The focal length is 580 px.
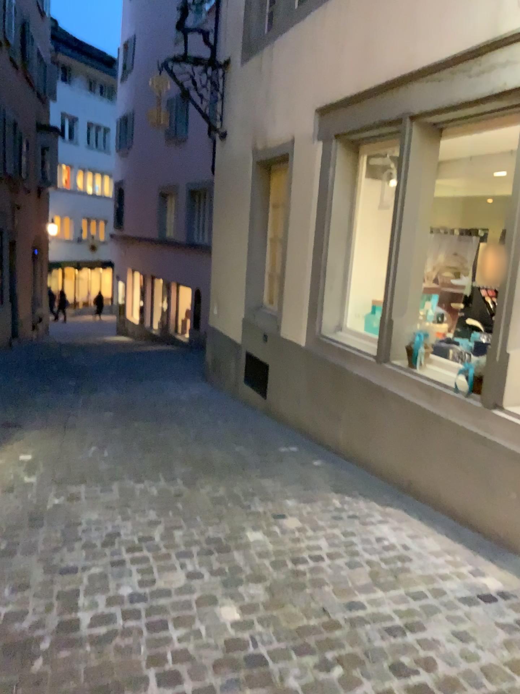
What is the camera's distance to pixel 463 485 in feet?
10.8

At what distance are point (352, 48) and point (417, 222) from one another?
1713mm

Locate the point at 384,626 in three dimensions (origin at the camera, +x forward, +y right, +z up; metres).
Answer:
(2.25, 0.49, -1.11)

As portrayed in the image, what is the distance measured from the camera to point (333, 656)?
2.06m

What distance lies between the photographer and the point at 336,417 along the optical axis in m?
4.72

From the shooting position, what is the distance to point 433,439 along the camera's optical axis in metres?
3.56

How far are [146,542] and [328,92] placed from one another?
394 cm

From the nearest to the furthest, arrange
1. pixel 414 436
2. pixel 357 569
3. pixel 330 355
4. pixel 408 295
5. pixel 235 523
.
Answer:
pixel 357 569 → pixel 235 523 → pixel 414 436 → pixel 408 295 → pixel 330 355

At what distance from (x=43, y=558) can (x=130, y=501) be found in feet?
2.64

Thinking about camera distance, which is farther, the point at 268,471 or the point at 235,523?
the point at 268,471

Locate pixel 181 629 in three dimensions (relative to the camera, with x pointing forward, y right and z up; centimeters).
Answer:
(220, -29, -110)

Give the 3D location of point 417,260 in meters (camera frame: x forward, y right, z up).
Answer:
(4.01, 1.10, 0.55)

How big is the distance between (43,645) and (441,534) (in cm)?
207

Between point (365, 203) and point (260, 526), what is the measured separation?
2.63 meters

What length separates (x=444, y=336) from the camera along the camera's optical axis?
4.02m

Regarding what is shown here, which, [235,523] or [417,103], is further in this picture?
[417,103]

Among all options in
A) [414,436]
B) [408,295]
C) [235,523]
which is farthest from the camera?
[408,295]

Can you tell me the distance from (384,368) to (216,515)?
1.62 meters

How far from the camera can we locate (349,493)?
3787 mm

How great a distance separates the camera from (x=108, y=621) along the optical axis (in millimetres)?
2248

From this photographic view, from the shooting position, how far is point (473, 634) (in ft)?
7.23

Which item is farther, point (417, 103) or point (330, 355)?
point (330, 355)

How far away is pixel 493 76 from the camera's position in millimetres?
3133
